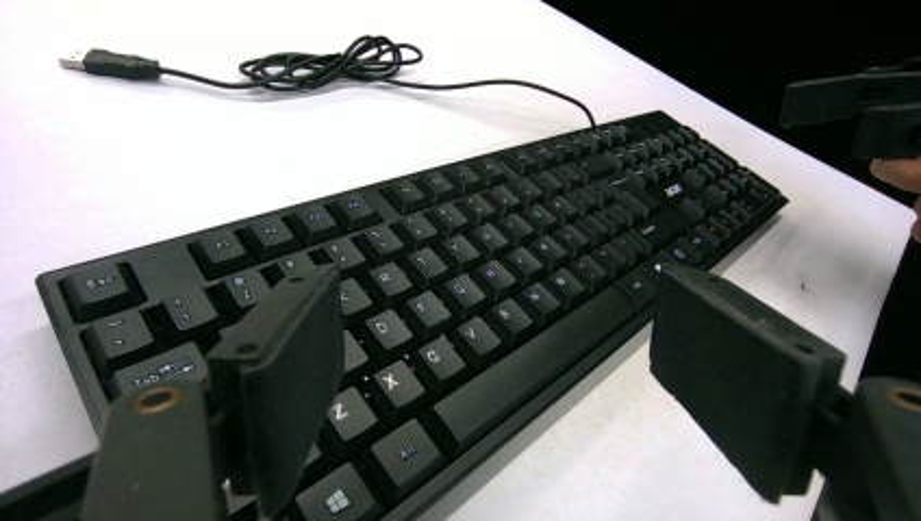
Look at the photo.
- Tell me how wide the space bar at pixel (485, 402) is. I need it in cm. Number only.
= 1.6
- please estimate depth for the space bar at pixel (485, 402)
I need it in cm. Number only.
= 16.2
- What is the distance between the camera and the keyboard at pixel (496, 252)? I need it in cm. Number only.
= 21.6
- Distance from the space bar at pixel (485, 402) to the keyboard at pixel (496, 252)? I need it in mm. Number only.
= 76
